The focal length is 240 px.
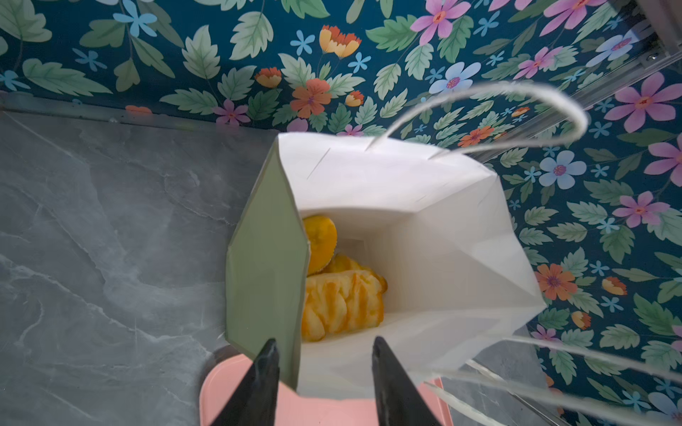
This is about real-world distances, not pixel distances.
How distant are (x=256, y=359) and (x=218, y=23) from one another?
1.144ft

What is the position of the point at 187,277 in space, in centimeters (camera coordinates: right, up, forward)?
(-18.6, -7.7, 31.9)

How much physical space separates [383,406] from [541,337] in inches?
33.46

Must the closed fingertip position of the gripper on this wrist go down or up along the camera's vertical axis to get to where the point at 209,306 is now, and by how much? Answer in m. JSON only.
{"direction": "down", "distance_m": 0.063}

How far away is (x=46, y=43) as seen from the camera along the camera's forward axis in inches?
10.51

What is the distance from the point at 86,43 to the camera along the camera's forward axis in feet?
0.899

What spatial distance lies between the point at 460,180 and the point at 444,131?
0.452m

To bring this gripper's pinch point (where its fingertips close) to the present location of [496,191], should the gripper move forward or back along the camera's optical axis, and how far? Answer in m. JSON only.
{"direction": "forward", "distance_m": 0.121}

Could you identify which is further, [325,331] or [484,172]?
[325,331]

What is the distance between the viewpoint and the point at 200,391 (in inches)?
11.28

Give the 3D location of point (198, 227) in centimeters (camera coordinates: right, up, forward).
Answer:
(-18.4, -1.6, 34.3)

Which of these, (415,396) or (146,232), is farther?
(146,232)

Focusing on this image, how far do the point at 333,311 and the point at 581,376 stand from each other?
754 mm

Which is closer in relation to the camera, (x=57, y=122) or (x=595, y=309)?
(x=57, y=122)

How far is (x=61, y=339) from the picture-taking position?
0.251m

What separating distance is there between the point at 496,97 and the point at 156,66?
2.071ft

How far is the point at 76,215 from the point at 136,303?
12.3 cm

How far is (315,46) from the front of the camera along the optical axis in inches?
13.26

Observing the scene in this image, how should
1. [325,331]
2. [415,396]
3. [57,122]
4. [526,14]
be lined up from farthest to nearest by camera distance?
[526,14] > [57,122] > [325,331] > [415,396]

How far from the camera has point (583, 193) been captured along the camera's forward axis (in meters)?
0.570

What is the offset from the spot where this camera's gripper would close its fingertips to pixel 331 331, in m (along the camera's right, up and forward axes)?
(0.005, -0.065, 0.160)

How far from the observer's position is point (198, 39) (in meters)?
0.297

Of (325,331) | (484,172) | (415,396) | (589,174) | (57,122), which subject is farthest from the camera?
(589,174)

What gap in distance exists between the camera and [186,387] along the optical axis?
0.285m

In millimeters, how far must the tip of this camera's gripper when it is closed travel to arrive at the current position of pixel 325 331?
171

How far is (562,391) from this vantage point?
61.5 cm

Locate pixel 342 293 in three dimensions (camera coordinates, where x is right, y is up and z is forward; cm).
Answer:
(1.7, -8.1, 26.3)
